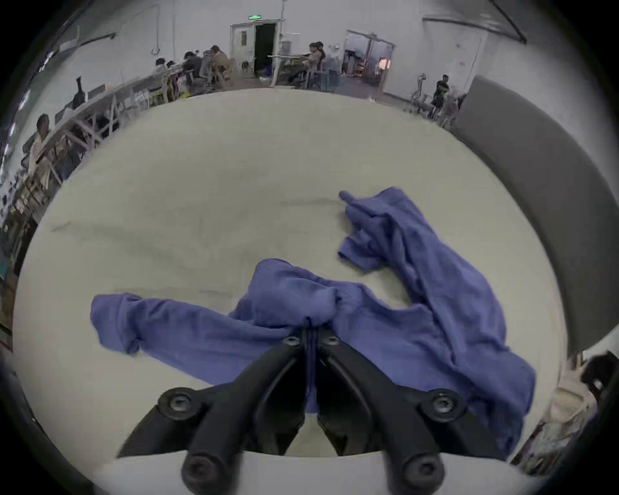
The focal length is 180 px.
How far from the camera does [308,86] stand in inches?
121.09

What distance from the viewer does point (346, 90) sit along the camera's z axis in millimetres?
3571

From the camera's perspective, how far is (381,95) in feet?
13.955

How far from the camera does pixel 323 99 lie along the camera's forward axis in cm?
59.0

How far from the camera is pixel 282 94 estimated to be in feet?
1.915

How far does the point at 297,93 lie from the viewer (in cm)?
61.3

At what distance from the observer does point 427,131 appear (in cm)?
58.9

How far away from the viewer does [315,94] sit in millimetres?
644
